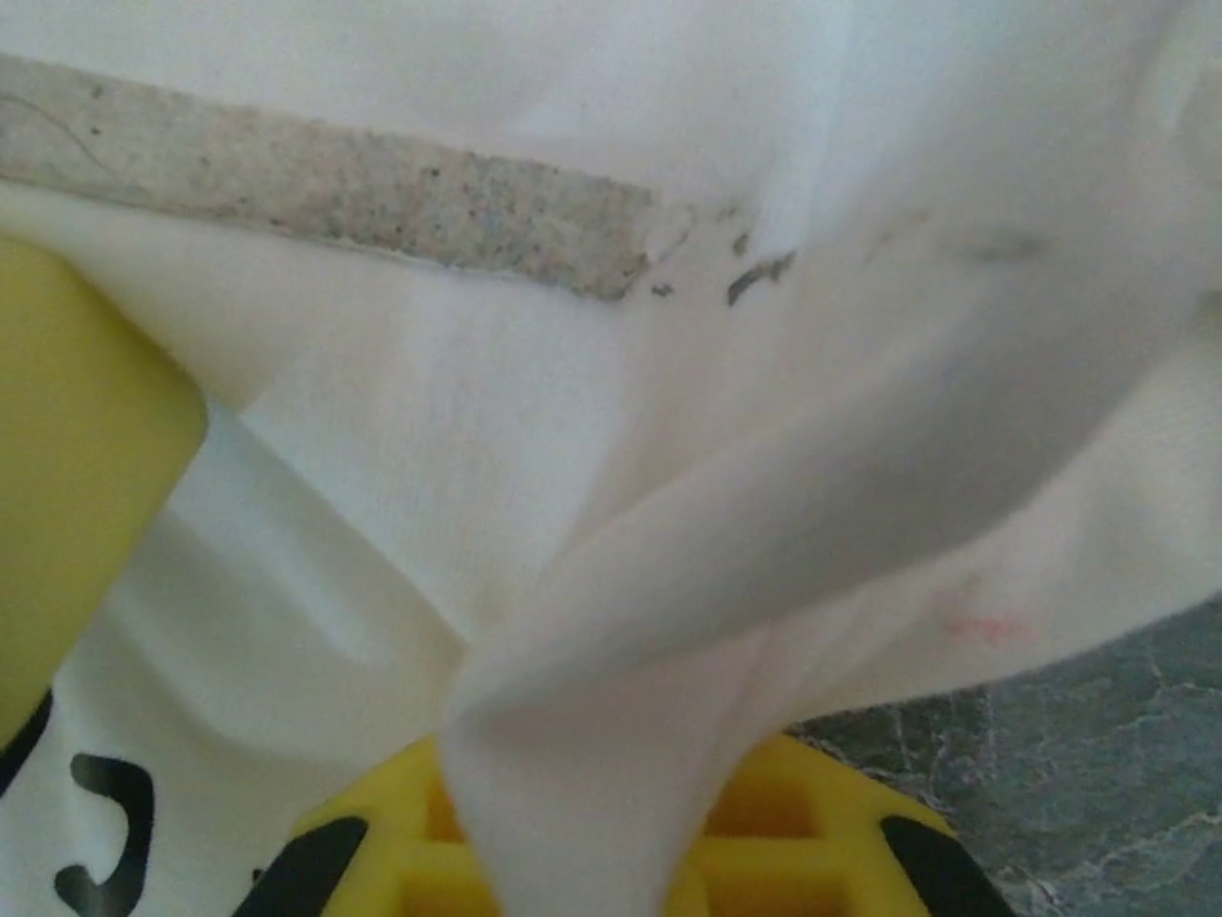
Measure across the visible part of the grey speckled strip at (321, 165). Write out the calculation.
Real span ~ 1.5 cm
Edges: (307, 237), (330, 127)
Span in the image = sqrt((330 - 307)**2 + (237 - 127)**2) = 112 px
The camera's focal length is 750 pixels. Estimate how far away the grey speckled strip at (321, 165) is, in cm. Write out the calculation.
Distance = focal length * real span / span in the image = 750 * 1.5 / 112 = 10.0 cm
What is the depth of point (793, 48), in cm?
9.1
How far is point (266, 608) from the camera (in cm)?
11.3
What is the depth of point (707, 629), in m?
0.094
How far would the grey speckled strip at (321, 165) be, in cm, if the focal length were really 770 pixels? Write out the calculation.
Distance = focal length * real span / span in the image = 770 * 1.5 / 112 = 10.3 cm
